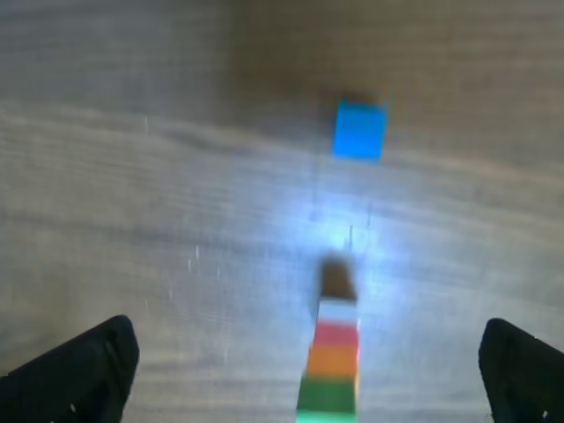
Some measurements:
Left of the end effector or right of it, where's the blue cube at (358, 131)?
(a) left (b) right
(b) right
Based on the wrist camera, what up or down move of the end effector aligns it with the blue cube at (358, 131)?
16 mm up
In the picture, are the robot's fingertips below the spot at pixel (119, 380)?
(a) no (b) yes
(a) no
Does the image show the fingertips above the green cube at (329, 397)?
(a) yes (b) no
(a) yes
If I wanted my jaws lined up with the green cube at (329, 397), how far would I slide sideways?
9 mm to the right
